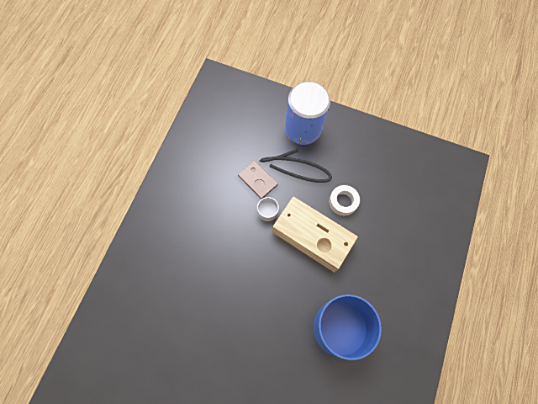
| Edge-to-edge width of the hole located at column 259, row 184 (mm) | 21 |
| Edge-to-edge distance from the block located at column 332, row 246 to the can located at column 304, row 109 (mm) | 121 |
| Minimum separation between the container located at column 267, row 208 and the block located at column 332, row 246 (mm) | 9 |
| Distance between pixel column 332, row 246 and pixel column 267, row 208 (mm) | 140 |
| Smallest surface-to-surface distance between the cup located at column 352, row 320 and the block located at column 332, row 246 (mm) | 48 |
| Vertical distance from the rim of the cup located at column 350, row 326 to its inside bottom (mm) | 75 |
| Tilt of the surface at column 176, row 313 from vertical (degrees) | 90 |
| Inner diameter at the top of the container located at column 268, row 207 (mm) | 36 |
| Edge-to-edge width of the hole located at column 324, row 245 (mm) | 26 |
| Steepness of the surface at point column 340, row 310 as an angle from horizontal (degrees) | 0 |
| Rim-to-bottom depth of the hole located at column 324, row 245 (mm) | 20 |
